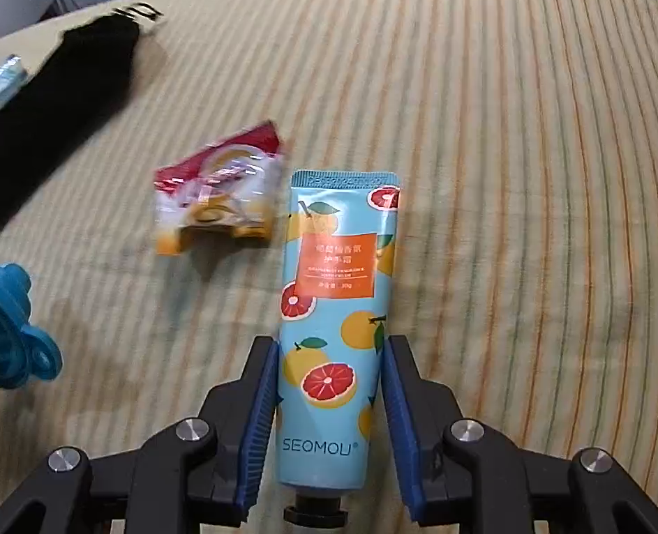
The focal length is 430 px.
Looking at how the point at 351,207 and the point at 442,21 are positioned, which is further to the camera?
the point at 442,21

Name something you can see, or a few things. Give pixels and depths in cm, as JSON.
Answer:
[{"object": "tube", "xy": [338, 312], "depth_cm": 12.7}]

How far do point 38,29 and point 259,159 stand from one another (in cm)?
33.4

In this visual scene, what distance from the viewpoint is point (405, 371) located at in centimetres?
11.1

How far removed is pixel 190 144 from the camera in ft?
0.673

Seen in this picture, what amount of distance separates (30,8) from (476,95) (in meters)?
0.820

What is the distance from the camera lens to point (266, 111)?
203 mm

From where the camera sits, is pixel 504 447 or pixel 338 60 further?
pixel 338 60

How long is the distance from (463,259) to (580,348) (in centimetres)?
5.8

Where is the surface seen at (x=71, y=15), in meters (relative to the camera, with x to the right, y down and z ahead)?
(-0.237, -0.225, 0.293)

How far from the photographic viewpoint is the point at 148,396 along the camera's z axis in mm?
165

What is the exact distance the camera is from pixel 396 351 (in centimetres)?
12.0

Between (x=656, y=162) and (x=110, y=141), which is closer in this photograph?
(x=656, y=162)

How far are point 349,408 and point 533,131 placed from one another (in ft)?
0.473

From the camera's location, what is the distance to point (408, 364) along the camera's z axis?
4.50 inches

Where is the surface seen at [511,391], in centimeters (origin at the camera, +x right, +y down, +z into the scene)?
(6.5, 4.6, 14.2)

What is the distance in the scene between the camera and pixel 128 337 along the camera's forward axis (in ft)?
0.577

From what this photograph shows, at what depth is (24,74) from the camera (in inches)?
9.37
